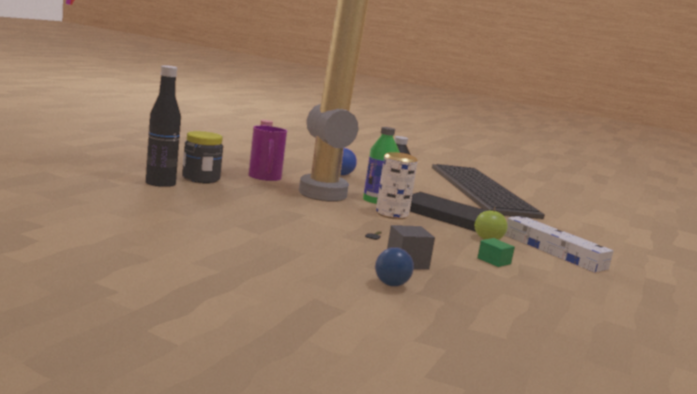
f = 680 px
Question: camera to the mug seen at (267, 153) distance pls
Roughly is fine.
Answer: Looks like 5 feet.

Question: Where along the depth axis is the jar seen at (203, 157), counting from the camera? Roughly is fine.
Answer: It's about 5 feet away.

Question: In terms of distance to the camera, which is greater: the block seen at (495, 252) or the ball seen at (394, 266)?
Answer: It's the block.

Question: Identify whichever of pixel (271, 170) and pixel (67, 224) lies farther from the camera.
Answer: I'd go with pixel (271, 170).

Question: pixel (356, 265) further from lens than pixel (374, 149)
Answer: Nope

